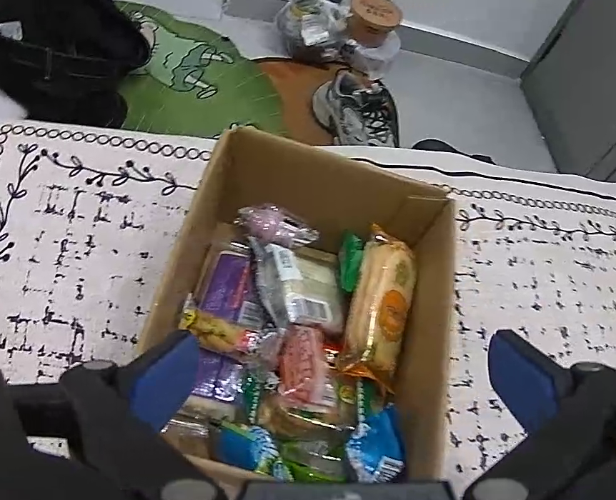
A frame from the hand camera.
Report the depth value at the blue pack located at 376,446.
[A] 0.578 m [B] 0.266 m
[B] 0.266 m
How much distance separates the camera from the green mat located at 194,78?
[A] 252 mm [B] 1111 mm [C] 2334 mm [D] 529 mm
[B] 1111 mm
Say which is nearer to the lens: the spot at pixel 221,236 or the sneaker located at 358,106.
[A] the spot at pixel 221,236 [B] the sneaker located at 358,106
[A] the spot at pixel 221,236
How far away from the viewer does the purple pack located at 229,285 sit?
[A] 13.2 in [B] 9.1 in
[A] 13.2 in
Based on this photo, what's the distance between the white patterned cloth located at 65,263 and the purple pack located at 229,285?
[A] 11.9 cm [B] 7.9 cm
[A] 11.9 cm
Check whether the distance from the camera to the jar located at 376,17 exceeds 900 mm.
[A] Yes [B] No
[A] Yes
